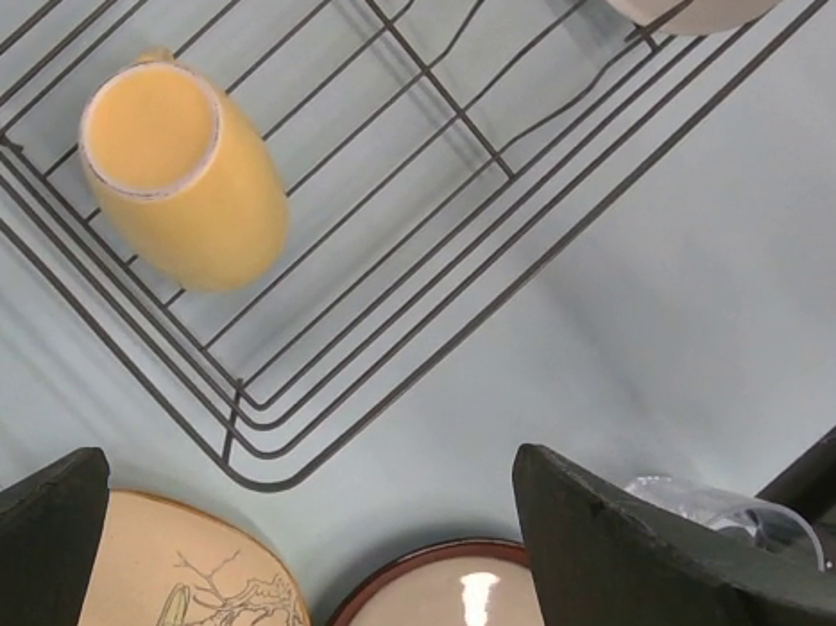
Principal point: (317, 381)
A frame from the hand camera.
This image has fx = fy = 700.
What is the position of the pale yellow mug in centimetres, measured from the camera along the axes x forward, y left, z up?
[26.4, 5.1, 7.8]
